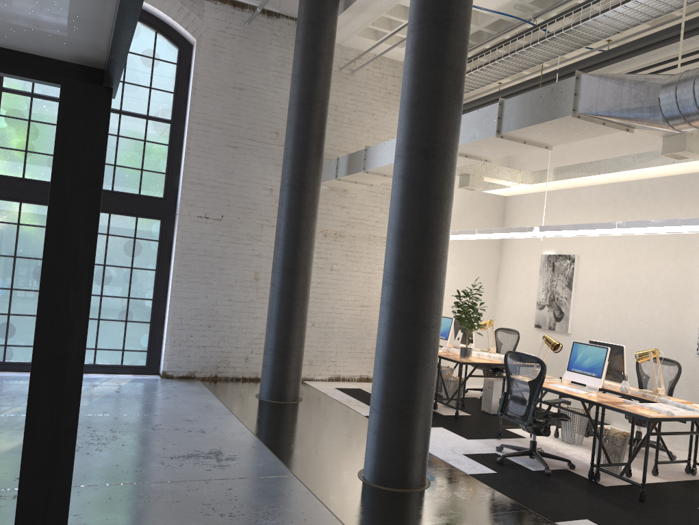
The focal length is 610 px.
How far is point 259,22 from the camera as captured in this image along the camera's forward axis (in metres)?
8.89

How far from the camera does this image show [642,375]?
725 cm

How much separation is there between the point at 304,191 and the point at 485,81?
3.17 metres

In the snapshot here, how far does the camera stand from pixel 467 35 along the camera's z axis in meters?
5.04

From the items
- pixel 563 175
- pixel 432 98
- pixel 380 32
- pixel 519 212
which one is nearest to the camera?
pixel 432 98

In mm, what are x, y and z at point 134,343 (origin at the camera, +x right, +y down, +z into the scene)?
(-3031, 1135, 8540)

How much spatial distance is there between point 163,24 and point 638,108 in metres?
6.79

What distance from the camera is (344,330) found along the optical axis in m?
9.54

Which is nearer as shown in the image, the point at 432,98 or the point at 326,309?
the point at 432,98

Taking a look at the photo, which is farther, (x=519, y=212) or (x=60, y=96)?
(x=519, y=212)

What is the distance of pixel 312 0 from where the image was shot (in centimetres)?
777

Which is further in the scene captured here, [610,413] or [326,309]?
[326,309]

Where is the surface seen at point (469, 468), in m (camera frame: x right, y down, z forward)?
(1.11, 1.90, 5.57)

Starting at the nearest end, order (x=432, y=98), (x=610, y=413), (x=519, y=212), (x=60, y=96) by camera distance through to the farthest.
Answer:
(x=60, y=96) < (x=432, y=98) < (x=610, y=413) < (x=519, y=212)

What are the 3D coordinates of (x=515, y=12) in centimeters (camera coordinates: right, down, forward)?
(211, -318, 779)

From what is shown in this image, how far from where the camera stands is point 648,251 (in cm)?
803

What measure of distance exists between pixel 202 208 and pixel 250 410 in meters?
3.07

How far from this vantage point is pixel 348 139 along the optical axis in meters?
9.51

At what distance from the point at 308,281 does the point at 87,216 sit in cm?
580

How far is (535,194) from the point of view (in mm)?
10125

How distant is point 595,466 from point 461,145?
3.25m

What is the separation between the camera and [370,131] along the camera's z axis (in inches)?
381

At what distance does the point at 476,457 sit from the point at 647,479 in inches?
63.7
